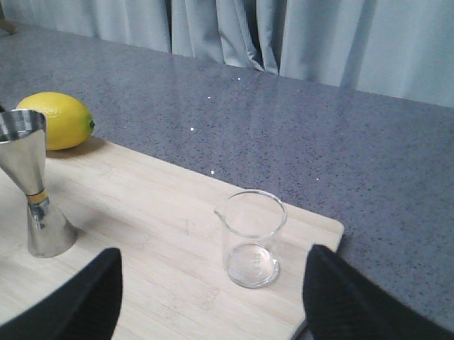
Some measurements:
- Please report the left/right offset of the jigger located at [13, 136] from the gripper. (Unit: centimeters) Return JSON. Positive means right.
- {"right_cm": -15}
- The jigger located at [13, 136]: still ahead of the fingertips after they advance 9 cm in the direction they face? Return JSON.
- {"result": true}
